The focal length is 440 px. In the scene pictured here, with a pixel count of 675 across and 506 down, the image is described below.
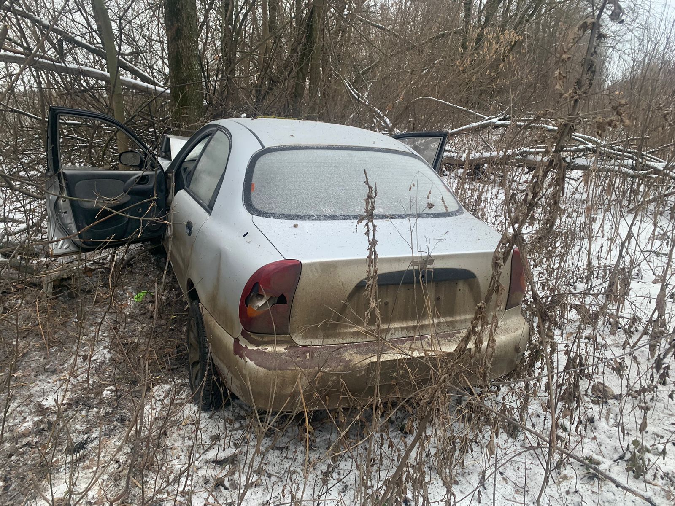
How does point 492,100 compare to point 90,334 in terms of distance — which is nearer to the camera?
point 90,334

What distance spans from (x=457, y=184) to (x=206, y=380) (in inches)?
168

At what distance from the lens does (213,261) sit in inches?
92.8

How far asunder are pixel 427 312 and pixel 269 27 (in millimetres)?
7471

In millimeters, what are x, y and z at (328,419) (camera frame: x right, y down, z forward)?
(-49, 944, 2471)

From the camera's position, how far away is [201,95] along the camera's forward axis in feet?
22.2

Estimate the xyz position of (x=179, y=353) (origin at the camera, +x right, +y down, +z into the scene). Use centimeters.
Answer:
(-110, 70, 304)

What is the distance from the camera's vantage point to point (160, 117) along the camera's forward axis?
6.75 m

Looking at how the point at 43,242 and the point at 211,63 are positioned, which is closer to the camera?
the point at 43,242

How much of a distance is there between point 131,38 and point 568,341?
7830 mm

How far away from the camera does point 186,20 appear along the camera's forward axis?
633cm

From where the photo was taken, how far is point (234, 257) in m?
2.15

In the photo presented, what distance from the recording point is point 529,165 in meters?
5.41

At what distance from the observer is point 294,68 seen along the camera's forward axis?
7.53 metres

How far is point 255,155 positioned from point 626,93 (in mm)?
5498

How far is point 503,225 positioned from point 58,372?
11.6 ft

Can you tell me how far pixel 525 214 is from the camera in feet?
4.87

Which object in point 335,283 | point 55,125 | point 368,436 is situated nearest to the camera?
point 368,436

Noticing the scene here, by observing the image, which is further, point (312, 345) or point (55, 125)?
point (55, 125)

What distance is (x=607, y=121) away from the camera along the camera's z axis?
1506 mm

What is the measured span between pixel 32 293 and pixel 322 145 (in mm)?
2648

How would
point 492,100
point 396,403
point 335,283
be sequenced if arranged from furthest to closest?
1. point 492,100
2. point 396,403
3. point 335,283

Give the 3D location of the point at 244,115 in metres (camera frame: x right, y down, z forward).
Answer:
(-1.57, -2.33, 7.39)
